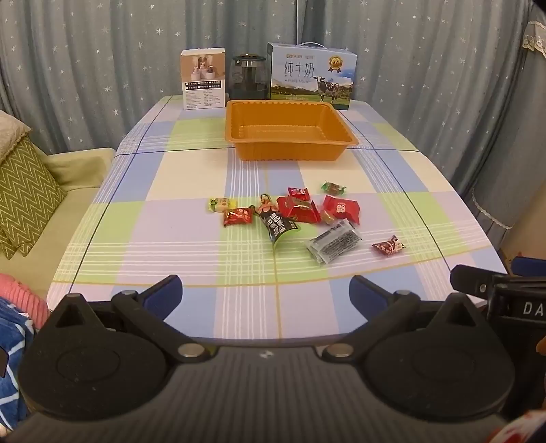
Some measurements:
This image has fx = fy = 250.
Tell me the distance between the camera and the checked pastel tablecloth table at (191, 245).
35.8 cm
